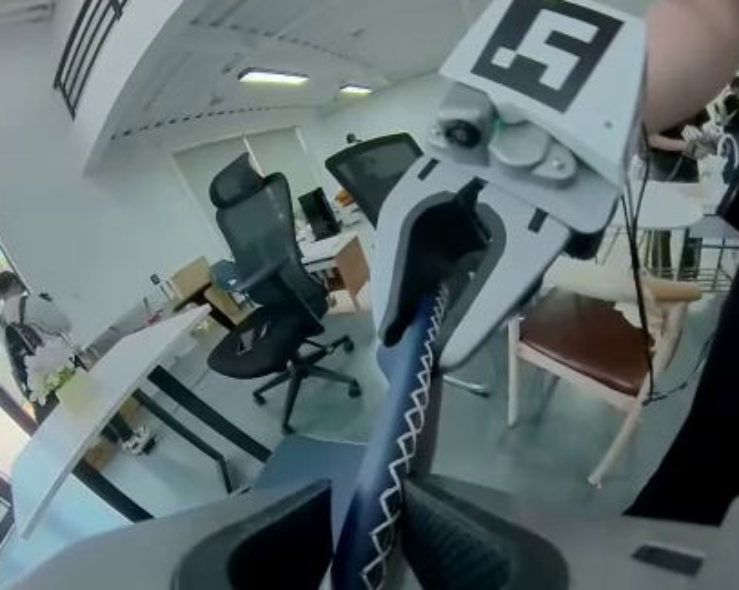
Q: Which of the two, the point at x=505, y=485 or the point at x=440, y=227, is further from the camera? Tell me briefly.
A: The point at x=505, y=485.
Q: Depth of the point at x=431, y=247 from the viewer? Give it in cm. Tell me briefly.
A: Maybe 17.3 cm.
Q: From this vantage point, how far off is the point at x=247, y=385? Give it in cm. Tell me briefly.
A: About 168.3 cm from the camera.
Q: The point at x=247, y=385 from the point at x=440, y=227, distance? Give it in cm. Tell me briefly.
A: 186.2 cm
